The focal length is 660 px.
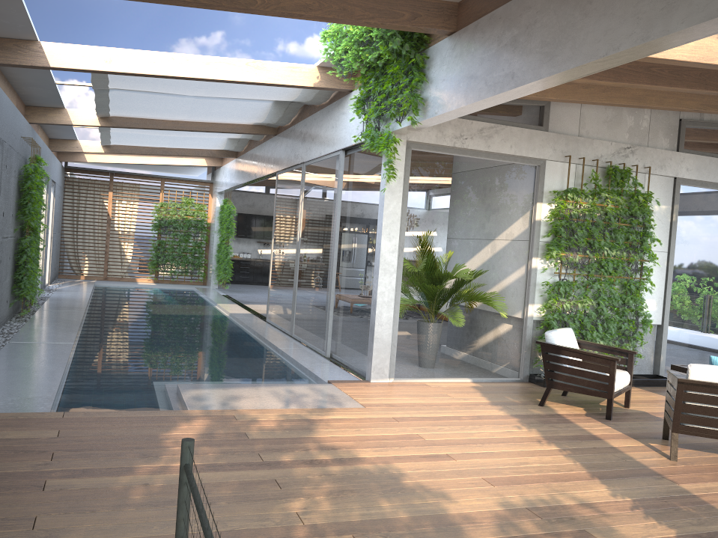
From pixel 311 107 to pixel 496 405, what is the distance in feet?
18.5

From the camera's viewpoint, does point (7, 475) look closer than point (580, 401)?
Yes

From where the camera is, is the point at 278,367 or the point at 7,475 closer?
the point at 7,475

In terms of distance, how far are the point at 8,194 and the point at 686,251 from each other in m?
9.09

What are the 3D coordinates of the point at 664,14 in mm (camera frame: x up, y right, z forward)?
(1371, 1645, 3581)

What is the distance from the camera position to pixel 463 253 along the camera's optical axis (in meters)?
7.59

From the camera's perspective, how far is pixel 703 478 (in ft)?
15.5

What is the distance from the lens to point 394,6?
5646mm

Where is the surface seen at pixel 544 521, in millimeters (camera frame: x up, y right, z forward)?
(-1414, 1038, 3729)

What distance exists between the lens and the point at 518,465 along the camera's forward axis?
4.70m

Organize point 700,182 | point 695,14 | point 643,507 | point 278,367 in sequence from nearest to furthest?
point 695,14 < point 643,507 < point 278,367 < point 700,182

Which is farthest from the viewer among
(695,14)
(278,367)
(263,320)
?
(263,320)

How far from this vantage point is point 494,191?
7.69 meters

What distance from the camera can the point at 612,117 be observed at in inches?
322

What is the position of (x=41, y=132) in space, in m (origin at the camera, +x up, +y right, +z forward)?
(2.73, -6.36, 13.22)

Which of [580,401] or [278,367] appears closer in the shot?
[580,401]

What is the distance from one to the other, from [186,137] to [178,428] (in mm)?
10408

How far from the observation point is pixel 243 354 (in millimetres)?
8881

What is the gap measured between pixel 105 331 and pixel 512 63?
7429 millimetres

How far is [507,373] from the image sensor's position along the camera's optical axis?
25.9 ft

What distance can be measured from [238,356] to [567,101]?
5087mm

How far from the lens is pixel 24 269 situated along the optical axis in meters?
9.77

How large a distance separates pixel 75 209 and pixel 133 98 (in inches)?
404
